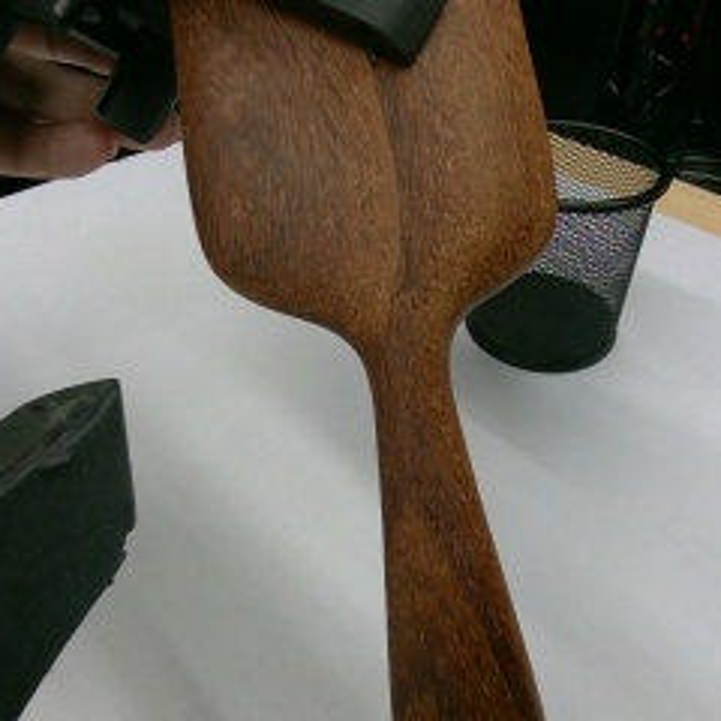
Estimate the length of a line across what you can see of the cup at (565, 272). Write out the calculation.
True size ≈ 12.5 cm
Opposite edges: (524, 367), (625, 135)
Apparent size = √((625 − 524)² + (367 − 135)²) = 253 px
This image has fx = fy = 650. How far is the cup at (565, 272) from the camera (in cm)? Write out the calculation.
Depth = focal length × true size / apparent size = 650 × 12.5 / 253 = 32.1 cm
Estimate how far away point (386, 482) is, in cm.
13.4
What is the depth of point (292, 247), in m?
0.138
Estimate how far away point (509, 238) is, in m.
0.141
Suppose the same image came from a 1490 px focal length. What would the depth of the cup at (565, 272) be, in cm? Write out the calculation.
Depth = focal length × true size / apparent size = 1490 × 12.5 / 253 = 73.6 cm
